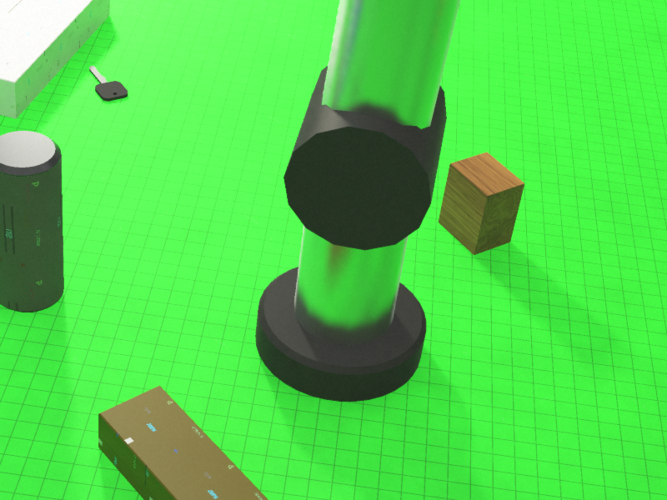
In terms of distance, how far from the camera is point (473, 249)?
3.663 feet

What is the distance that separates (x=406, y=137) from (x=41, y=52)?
50.3 centimetres

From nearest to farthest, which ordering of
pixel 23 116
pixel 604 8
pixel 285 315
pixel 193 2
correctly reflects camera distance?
pixel 285 315 < pixel 23 116 < pixel 193 2 < pixel 604 8

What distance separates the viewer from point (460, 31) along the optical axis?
1.418 meters

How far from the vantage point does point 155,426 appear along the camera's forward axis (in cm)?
88.1

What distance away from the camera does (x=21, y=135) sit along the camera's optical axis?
949 mm

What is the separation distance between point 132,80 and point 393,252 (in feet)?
1.476

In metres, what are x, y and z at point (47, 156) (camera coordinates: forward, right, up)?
(0.933, -0.200, 0.066)

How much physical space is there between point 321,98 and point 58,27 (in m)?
0.463

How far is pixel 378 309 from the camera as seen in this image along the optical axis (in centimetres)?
95.0

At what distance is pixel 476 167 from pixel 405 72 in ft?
0.986

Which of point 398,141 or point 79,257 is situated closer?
point 398,141

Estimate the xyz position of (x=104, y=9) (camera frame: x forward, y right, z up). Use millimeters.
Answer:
(1343, -230, 242)

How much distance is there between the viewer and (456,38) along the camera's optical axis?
1.404 metres

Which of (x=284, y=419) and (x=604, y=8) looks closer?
(x=284, y=419)

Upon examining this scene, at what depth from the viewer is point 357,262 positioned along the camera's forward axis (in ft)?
2.998

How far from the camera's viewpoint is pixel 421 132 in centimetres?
85.8

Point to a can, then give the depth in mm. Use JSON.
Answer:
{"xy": [30, 222], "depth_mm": 945}
